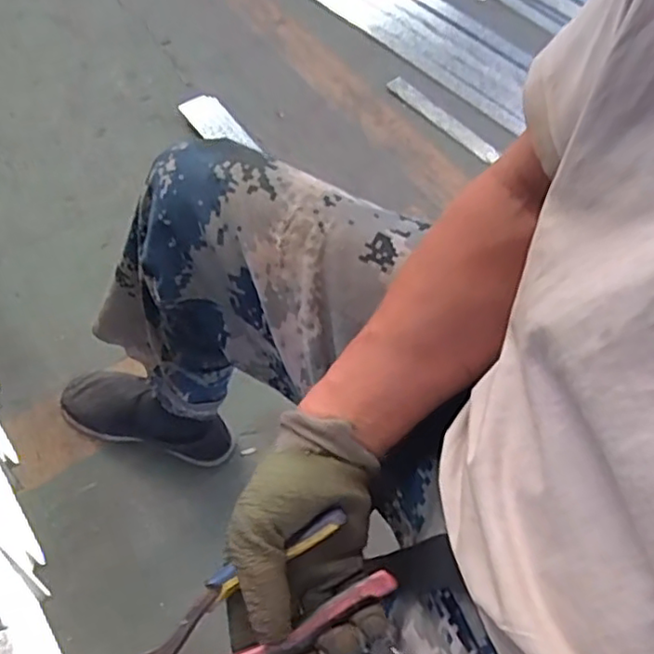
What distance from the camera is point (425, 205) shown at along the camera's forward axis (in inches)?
49.03

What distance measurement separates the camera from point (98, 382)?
3.049 ft

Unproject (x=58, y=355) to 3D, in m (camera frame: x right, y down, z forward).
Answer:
(-0.425, 0.045, 1.002)

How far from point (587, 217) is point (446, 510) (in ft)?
0.589

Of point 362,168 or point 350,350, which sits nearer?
point 350,350

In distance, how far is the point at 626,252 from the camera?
260 millimetres

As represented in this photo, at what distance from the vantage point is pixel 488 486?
12.80 inches

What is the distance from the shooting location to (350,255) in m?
0.521

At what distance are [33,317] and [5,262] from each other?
12.7 centimetres

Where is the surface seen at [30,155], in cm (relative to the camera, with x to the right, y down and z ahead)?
(-55.3, -31.7, 120.1)

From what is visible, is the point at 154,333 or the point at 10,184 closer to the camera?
the point at 154,333

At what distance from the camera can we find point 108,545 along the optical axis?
840 millimetres

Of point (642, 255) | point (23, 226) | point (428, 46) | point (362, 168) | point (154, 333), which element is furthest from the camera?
point (428, 46)

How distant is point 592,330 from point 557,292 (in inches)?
1.52

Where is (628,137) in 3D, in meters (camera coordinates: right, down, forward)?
(0.118, -0.074, 0.269)

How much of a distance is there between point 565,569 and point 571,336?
102mm

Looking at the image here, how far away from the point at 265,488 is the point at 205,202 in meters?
0.248

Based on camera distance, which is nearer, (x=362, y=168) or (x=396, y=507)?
(x=396, y=507)

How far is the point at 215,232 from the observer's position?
1.745 feet

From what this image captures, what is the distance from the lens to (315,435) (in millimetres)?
424

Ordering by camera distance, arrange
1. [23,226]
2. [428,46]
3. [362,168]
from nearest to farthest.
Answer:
[23,226] < [362,168] < [428,46]

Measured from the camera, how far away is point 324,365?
1.698 feet

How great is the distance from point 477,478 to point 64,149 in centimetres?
115.0
